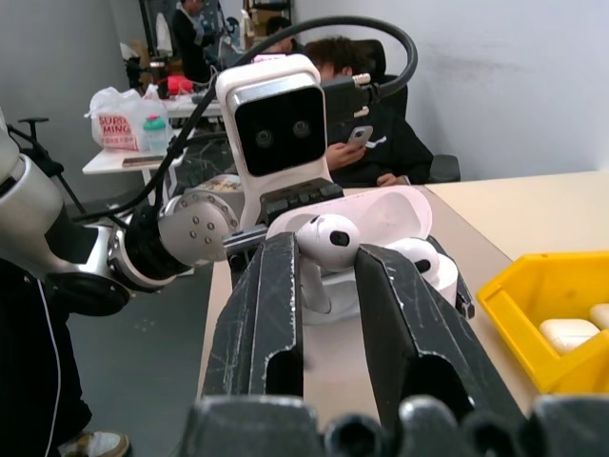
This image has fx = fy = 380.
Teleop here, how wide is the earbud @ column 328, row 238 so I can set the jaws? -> approx. 0.016 m
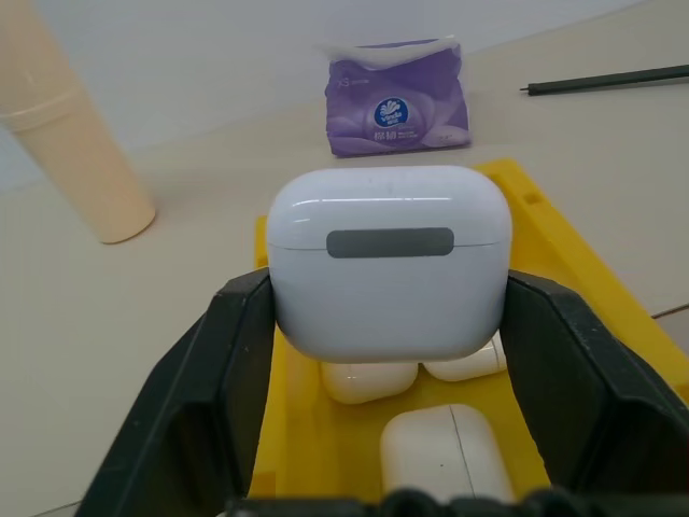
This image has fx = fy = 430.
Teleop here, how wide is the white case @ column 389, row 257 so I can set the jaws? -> approx. 0.049 m
